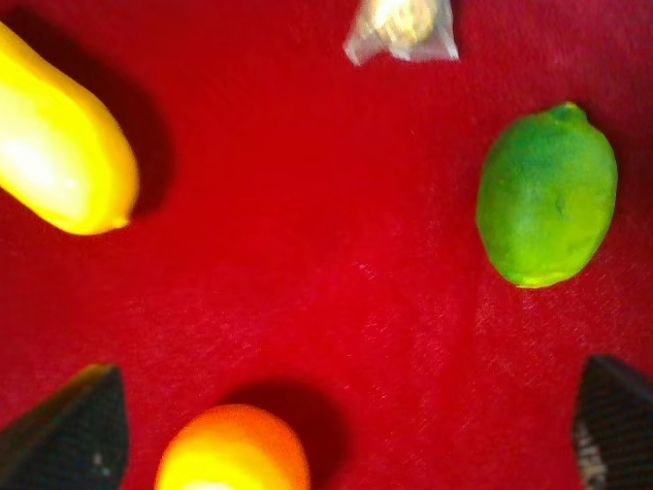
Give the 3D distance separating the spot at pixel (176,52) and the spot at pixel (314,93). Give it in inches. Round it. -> They're about 3 inches apart.
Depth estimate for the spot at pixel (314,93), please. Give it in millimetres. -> Approximately 330 millimetres.
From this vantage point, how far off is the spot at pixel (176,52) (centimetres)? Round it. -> 33 centimetres or so.
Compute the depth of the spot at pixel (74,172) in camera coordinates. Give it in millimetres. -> That's 282 millimetres.
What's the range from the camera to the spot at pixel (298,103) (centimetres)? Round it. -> It's 33 centimetres away.
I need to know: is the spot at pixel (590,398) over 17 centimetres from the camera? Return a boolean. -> false
